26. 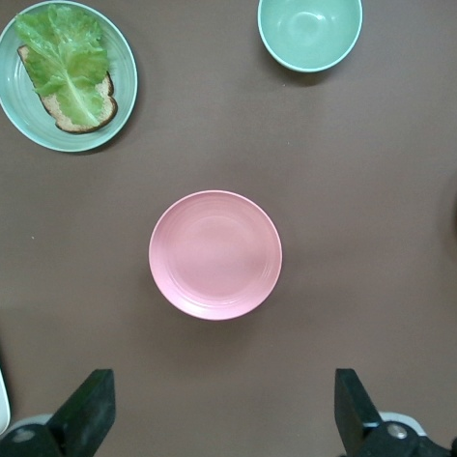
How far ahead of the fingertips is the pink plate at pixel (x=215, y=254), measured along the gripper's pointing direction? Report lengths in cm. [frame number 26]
41.9 cm
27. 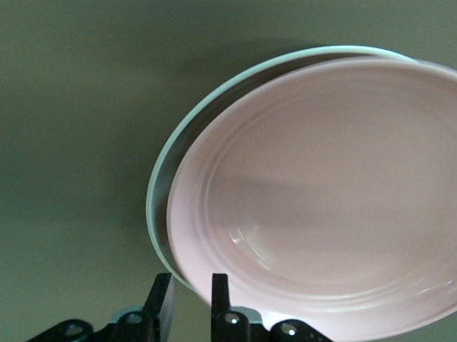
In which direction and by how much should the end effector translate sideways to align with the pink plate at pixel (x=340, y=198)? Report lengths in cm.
right by 9.8 cm
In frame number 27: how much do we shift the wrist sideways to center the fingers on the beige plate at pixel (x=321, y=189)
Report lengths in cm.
right by 8.4 cm
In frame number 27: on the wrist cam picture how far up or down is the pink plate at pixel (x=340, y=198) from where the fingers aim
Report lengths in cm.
up by 3.5 cm
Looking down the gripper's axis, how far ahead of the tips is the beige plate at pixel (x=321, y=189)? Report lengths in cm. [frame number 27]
6.4 cm
